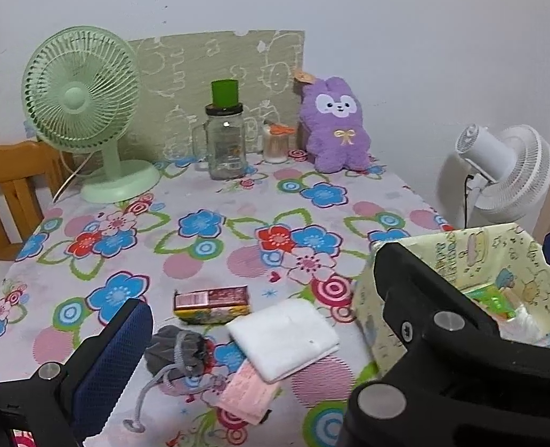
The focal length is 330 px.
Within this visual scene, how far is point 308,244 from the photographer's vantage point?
45.2cm

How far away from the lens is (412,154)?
84.4cm

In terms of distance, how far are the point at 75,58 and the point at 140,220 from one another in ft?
0.928

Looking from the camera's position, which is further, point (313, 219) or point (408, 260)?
point (313, 219)

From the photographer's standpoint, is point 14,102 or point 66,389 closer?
point 66,389

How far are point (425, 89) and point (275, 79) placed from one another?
40.2 centimetres

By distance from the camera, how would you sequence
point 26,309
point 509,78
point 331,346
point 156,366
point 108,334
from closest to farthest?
point 108,334 < point 156,366 < point 331,346 < point 26,309 < point 509,78

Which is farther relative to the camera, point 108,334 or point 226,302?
point 226,302

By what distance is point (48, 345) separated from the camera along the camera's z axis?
28.6 centimetres

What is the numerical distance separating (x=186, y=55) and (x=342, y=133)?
1.221ft

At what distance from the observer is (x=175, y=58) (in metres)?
0.617

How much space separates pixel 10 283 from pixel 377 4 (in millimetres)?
902

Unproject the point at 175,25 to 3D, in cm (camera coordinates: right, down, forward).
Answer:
(-21.5, -41.1, 57.7)

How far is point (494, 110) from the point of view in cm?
81.0

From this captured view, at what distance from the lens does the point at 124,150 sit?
0.697 metres

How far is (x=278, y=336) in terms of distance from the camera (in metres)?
0.275

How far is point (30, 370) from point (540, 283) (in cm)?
54.9

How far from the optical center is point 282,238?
46.4 cm

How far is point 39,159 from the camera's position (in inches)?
24.16

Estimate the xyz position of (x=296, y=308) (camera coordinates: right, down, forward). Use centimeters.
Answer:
(2.0, 8.2, 31.3)

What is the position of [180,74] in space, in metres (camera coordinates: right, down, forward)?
(-0.206, -0.319, 0.637)

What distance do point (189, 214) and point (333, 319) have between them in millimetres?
296

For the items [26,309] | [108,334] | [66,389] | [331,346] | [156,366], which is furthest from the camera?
[26,309]
